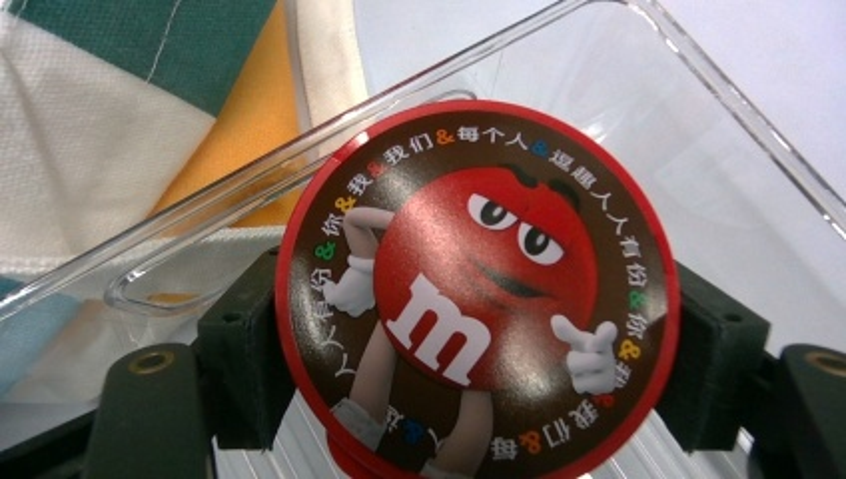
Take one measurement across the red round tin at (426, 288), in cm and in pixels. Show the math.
True size ≈ 5.5 cm
Edge pixels: (278, 288), (677, 288)
Size in the image = 677 - 278 = 399 px
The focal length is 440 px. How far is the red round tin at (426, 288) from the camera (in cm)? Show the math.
Depth = focal length * true size / size in the image = 440 * 5.5 / 399 = 6.1 cm
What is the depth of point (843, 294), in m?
0.147
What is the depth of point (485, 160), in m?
0.063
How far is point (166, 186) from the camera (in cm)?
10.9
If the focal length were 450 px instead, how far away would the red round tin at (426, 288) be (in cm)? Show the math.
Depth = focal length * true size / size in the image = 450 * 5.5 / 399 = 6.2 cm
